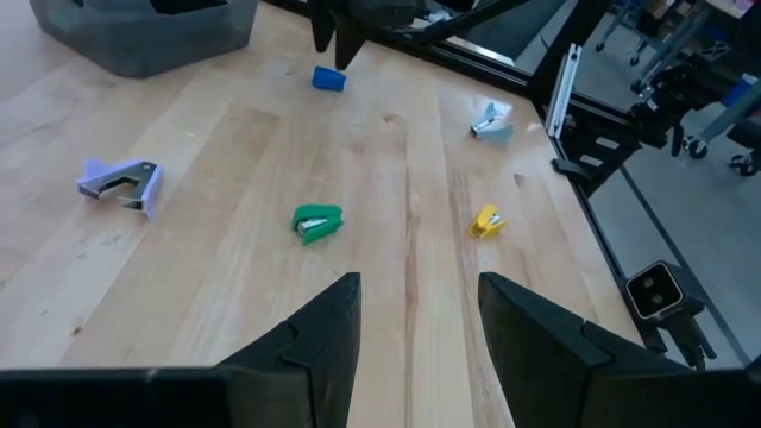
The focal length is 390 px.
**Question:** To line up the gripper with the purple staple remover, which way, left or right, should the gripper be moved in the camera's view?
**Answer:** Left.

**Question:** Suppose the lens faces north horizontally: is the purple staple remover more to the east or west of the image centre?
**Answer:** West.

